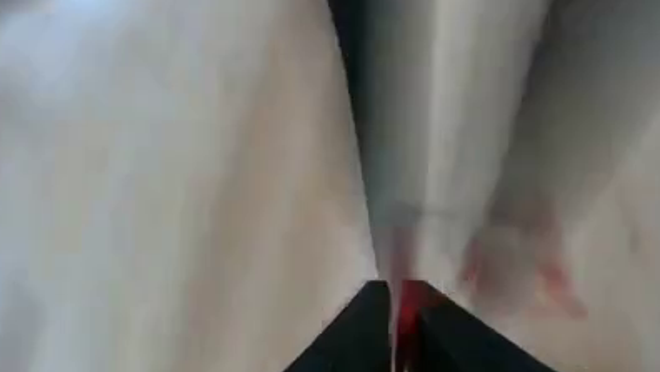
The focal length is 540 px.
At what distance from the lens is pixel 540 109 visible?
22.0cm

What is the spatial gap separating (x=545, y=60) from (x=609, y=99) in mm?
31

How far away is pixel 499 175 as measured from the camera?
21.7cm

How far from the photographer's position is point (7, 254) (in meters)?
0.327

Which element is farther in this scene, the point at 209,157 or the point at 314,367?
the point at 209,157

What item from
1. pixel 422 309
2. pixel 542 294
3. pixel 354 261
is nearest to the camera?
pixel 422 309

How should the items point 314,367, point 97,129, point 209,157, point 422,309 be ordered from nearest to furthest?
point 314,367, point 422,309, point 209,157, point 97,129

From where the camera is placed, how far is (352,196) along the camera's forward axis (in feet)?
0.798

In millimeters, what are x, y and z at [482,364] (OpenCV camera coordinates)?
(20, 23, 68)

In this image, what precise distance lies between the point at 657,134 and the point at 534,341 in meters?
0.091

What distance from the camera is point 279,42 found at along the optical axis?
0.943 feet

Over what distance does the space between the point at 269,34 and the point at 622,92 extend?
0.572 feet

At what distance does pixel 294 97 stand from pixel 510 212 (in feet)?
0.398

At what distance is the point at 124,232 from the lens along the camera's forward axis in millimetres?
294

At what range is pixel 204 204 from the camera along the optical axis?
0.277 metres

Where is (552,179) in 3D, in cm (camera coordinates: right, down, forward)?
(8.8, -0.3, 21.0)

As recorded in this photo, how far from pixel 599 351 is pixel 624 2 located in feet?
0.463

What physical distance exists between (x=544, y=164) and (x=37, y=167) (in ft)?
0.963

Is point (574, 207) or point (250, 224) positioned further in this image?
point (250, 224)

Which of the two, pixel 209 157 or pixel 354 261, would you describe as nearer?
pixel 354 261

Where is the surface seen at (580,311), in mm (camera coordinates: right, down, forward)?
(92, 46, 191)

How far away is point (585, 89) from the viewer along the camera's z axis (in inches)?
8.48

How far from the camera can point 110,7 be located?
354mm
